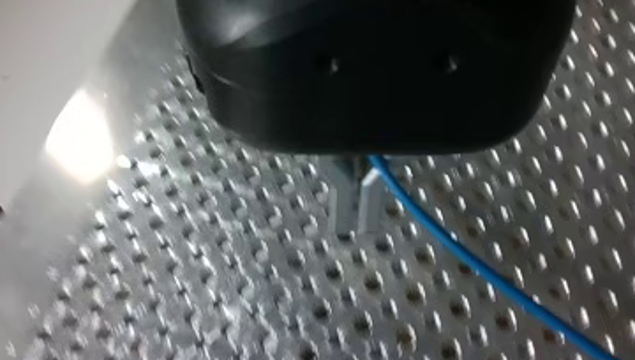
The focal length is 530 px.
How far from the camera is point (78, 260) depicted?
0.930 feet

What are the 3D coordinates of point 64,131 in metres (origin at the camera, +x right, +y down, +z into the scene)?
(-0.155, -0.030, 0.328)

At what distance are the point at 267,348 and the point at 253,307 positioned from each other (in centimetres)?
2.1

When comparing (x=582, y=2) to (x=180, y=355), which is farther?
(x=582, y=2)

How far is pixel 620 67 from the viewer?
0.970 ft

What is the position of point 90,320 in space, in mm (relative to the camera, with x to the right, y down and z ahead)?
(-113, 70, 266)

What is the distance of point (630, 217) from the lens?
0.254m

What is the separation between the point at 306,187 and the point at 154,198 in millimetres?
85

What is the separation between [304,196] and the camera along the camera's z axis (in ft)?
0.929

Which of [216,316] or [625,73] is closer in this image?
[216,316]

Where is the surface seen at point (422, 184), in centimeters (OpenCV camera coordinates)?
(5.4, 0.2, 27.7)

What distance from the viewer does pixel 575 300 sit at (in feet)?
0.785

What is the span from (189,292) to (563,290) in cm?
17.6

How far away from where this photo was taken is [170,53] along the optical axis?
348 millimetres

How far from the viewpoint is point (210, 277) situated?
10.61 inches

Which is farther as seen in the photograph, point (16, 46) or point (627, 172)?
point (16, 46)

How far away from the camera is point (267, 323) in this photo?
25.3 centimetres

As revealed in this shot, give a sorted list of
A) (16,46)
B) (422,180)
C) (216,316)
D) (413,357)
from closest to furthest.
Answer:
1. (413,357)
2. (216,316)
3. (422,180)
4. (16,46)

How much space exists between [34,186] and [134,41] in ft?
0.376

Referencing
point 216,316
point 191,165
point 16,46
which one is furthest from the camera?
point 16,46

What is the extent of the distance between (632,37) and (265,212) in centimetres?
22.7

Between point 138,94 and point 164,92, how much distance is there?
17 millimetres

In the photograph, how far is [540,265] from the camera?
24.9 cm
